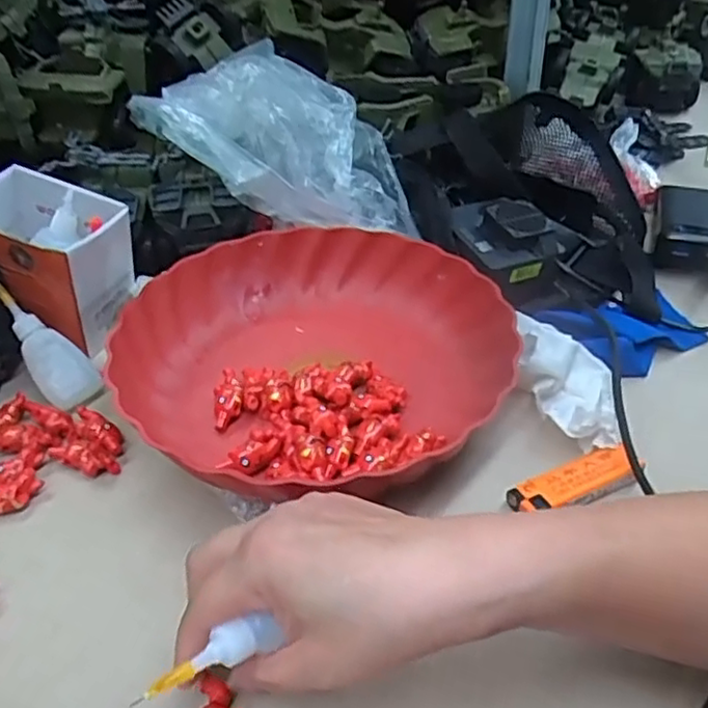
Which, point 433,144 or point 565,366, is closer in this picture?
point 565,366

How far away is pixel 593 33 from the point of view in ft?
2.994

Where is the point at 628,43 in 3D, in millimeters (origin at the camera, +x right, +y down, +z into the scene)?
(367, -416, 922)

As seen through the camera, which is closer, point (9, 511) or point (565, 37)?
point (9, 511)

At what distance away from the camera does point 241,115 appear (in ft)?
1.662

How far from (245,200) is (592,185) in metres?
0.348

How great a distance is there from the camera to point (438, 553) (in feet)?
0.842

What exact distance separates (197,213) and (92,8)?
0.857ft

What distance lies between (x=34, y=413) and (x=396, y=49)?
1.955ft

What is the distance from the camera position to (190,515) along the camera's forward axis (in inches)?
15.30

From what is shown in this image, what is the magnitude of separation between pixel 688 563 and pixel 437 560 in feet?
0.320

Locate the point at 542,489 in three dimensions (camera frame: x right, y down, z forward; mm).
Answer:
(103, 74, 376)

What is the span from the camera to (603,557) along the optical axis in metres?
0.259

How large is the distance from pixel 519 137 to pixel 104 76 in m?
0.383

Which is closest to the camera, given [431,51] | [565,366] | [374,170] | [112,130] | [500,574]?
[500,574]

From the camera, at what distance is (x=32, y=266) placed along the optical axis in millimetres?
441

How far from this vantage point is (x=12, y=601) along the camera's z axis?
34.4 centimetres

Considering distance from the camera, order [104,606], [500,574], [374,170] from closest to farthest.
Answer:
[500,574], [104,606], [374,170]

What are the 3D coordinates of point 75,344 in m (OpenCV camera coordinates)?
(-0.190, -0.007, 0.469)

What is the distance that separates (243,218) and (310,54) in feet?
1.059

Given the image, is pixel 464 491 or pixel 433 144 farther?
pixel 433 144

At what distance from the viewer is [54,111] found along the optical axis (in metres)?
0.570

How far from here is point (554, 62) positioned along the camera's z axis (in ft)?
2.844
